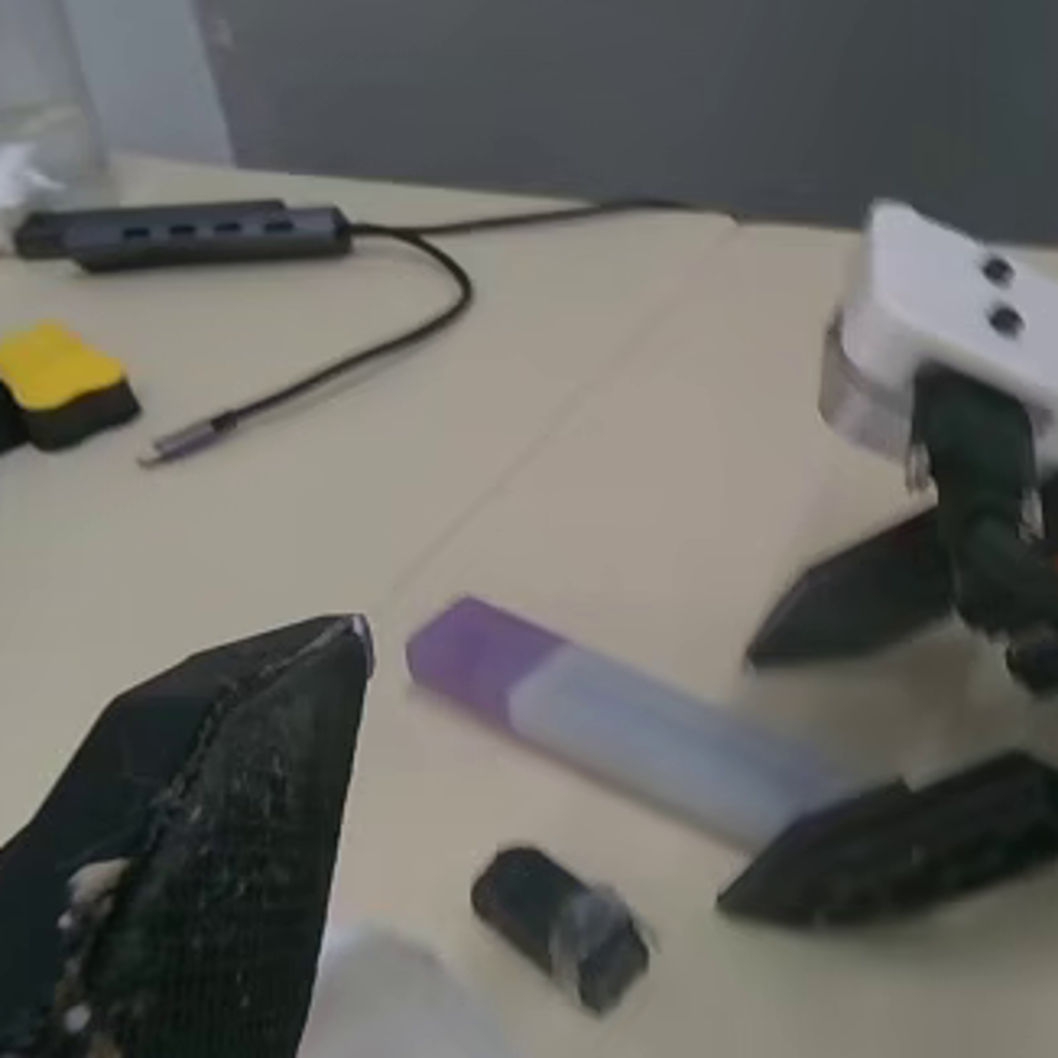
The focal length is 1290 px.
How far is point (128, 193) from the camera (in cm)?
64.4
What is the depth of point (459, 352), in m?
0.481
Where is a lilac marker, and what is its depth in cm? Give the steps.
Position in the image: (709, 767)
Edges: (605, 778), (650, 681)
Apparent size = sqrt((650 - 605)^2 + (778 - 681)^2) = 107 px
Actual size: about 2.5 cm
Depth = focal length * actual size / apparent size = 1290 * 2.5 / 107 = 30.1 cm
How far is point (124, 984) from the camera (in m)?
0.061
